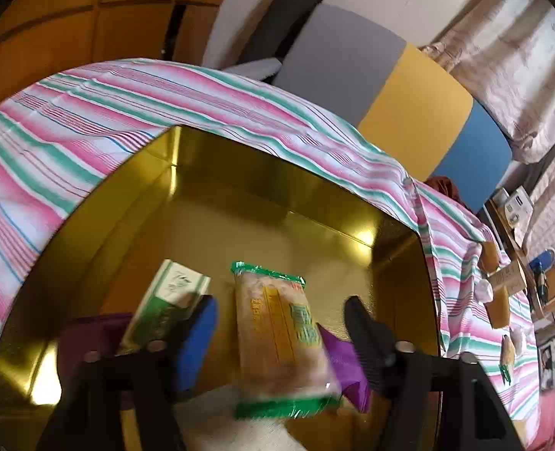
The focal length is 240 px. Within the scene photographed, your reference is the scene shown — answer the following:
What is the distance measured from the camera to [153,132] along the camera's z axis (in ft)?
0.75

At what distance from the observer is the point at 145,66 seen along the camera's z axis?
1.137 ft

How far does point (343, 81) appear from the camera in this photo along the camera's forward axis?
0.73m

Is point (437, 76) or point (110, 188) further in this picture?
point (437, 76)

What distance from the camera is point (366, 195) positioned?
302 mm

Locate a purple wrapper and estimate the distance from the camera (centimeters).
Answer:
(342,356), 13.1 centimeters

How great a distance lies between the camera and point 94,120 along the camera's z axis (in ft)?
0.73

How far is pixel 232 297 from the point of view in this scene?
16.6 cm

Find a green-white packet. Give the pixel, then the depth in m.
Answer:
(166, 302), 0.113 m

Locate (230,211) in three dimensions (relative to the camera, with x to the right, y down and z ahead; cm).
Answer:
(-4.3, -1.3, 21.4)

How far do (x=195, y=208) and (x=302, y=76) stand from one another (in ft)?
2.62

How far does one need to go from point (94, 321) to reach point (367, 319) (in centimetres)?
13.7

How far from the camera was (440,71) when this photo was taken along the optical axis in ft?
2.01

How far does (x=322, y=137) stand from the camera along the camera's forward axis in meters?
0.38

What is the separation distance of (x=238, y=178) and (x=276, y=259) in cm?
8.7

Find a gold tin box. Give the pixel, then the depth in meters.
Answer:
[273,214], 0.231 meters

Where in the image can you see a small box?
[509,279]

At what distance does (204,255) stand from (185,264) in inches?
0.66

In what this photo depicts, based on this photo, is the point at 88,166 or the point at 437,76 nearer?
the point at 88,166

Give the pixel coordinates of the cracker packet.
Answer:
[281,344]

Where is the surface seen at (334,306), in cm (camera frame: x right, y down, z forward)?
(5.0, 7.0, 19.2)
